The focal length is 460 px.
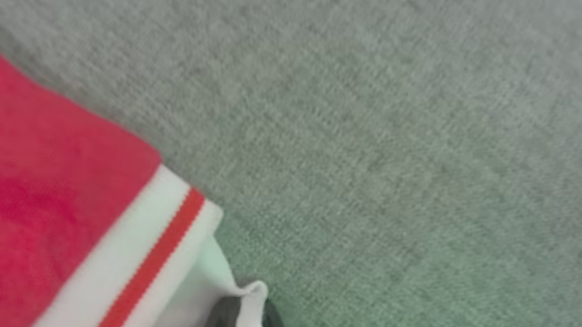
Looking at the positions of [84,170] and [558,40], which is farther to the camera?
[558,40]

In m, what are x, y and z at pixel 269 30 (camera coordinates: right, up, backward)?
(-0.005, 0.027, -0.100)

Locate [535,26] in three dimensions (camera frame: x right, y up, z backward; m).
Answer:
(0.054, 0.030, -0.116)

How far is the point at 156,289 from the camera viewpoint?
84 mm

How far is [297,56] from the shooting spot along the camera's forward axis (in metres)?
0.100

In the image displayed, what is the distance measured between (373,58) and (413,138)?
19 mm

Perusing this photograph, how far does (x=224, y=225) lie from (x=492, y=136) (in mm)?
61

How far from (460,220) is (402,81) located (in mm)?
32

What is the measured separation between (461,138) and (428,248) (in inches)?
0.97

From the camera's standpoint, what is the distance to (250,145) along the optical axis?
0.320 feet

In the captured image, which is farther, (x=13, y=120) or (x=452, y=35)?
(x=452, y=35)

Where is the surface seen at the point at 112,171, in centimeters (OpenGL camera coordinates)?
(-3.4, -0.2, -8.6)

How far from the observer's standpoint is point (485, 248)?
0.340 feet

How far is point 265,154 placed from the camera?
9.8 cm

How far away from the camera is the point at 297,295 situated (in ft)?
0.309

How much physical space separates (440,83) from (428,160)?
0.017m

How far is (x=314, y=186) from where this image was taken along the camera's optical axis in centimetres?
9.8

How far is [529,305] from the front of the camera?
0.105 m

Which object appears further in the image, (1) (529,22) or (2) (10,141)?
(1) (529,22)

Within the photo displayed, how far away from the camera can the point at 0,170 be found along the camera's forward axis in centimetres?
8.0
